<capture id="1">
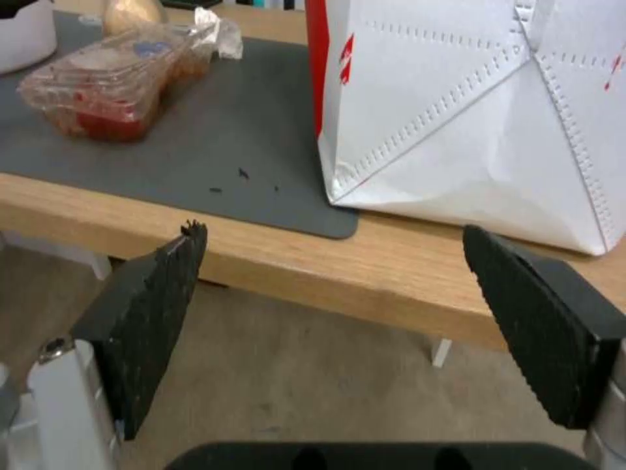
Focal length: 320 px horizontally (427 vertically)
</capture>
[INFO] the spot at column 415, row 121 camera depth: 204 mm
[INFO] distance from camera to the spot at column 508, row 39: 176 mm
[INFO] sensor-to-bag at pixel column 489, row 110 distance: 190 mm
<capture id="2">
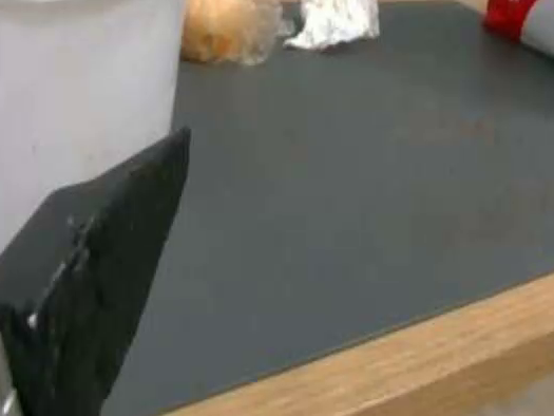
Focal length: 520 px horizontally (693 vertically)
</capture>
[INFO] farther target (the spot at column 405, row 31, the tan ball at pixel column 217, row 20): The spot at column 405, row 31
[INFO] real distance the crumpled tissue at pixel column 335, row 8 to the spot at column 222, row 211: 236 mm
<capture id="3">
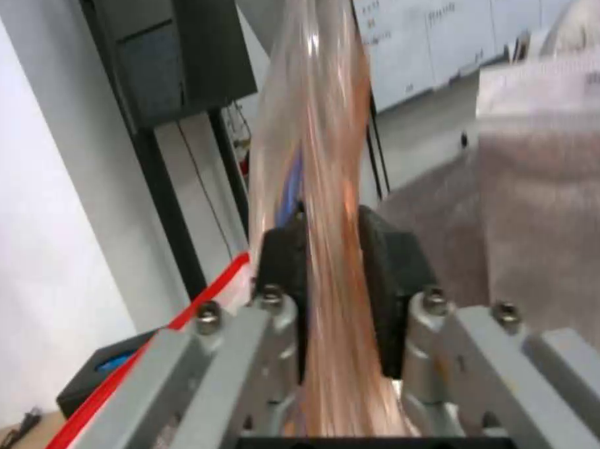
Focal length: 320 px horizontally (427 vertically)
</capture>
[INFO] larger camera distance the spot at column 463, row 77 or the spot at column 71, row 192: The spot at column 463, row 77
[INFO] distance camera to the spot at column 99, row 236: 706 mm
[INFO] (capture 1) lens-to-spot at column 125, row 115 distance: 282 mm
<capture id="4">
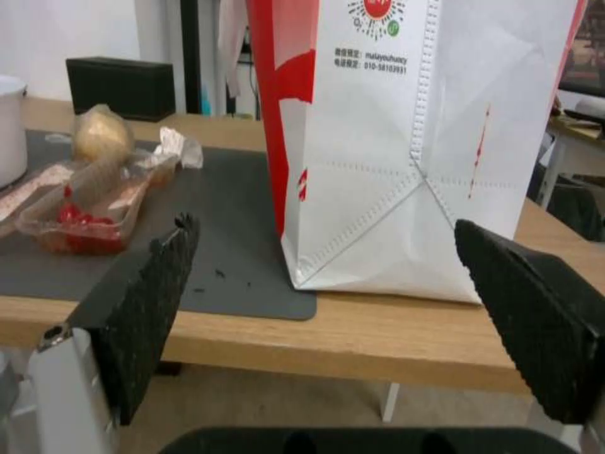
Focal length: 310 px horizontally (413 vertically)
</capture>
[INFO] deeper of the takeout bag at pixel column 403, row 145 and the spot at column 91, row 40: The spot at column 91, row 40
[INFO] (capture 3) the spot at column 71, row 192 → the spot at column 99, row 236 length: 86 mm
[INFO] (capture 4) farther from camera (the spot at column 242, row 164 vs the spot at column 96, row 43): The spot at column 96, row 43
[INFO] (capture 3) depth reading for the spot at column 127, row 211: 795 mm
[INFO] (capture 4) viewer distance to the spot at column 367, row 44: 247 mm
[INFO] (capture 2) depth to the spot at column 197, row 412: 181 mm
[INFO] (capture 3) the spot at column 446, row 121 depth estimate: 2581 mm
